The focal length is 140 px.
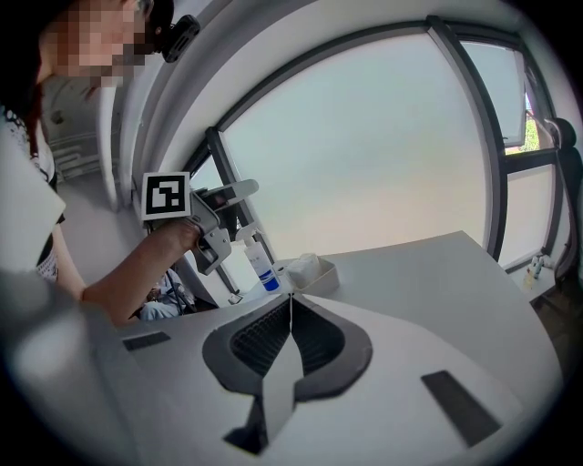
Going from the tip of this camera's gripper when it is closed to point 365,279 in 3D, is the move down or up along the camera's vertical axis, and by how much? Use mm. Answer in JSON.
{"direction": "down", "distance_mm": 88}

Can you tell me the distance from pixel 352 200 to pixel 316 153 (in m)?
0.336

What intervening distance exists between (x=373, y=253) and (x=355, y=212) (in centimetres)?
37.5

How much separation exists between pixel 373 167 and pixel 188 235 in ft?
2.623

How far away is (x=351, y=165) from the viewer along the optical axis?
2.181 ft

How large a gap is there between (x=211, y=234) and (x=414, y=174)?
870 mm

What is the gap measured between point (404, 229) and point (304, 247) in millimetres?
656

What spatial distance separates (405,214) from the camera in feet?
2.061

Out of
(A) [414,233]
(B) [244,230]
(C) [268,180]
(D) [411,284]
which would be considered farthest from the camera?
(C) [268,180]

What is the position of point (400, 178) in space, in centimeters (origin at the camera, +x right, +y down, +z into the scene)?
(55.4, -26.3, 57.8)

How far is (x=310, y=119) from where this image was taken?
649 millimetres

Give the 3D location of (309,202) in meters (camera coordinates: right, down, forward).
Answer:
(0.106, -0.173, 0.854)

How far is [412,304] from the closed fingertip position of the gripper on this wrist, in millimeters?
302

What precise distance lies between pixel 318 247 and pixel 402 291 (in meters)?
0.699

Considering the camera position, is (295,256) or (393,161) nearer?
(393,161)

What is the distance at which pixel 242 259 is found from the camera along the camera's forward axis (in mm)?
1383

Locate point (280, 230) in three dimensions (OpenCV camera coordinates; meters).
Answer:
(-0.094, 0.006, 1.046)

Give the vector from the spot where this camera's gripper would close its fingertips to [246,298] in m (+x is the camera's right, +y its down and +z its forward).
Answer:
(-0.168, 0.207, 0.372)

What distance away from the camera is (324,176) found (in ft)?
2.457

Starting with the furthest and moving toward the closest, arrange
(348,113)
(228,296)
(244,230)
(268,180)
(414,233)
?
1. (228,296)
2. (268,180)
3. (414,233)
4. (348,113)
5. (244,230)

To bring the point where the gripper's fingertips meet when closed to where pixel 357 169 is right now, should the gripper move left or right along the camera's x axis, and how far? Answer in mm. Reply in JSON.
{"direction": "right", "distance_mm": 353}

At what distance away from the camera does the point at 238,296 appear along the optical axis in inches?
60.15

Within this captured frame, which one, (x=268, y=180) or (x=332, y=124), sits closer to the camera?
(x=332, y=124)

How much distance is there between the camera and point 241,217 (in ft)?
3.410

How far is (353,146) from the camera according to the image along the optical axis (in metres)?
0.619

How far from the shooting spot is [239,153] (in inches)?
36.63

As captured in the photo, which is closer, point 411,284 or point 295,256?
point 411,284
